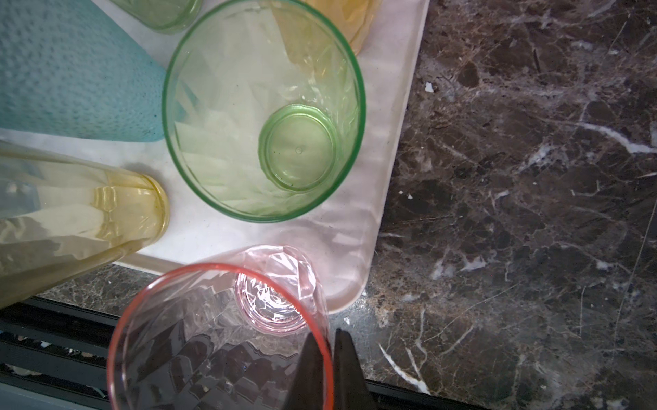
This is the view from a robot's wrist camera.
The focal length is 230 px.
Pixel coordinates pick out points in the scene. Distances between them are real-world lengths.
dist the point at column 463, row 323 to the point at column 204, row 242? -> 8.8 in.
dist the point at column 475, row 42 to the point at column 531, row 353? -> 9.2 in.
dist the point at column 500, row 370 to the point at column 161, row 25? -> 14.5 in.
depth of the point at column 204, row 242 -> 7.6 in.
